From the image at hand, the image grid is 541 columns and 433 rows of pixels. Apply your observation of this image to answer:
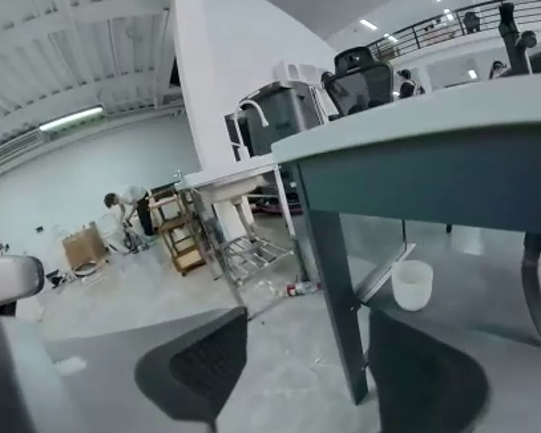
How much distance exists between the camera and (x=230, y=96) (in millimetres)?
2291

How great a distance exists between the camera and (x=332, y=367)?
2.084 feet

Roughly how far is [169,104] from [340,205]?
476.7 centimetres

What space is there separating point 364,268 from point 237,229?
43.94 inches

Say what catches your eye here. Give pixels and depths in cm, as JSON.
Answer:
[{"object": "cup", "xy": [412, 284], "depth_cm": 28.9}]

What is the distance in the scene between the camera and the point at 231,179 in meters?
0.921

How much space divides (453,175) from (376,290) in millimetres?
362

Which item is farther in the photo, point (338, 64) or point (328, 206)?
point (338, 64)

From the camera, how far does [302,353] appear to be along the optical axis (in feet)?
2.439

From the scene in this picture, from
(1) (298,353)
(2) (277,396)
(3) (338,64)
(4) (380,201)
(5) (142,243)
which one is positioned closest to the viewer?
(4) (380,201)

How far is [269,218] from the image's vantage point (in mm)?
1704

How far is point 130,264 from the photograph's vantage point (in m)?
2.667

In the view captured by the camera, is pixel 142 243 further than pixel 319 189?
Yes

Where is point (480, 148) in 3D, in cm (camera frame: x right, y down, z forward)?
(14.8, -5.0, 9.2)

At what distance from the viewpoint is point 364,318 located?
2.559ft

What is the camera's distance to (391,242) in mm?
772

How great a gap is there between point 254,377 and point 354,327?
1.882 feet

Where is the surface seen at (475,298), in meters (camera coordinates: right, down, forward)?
(0.382, 0.165, 0.249)
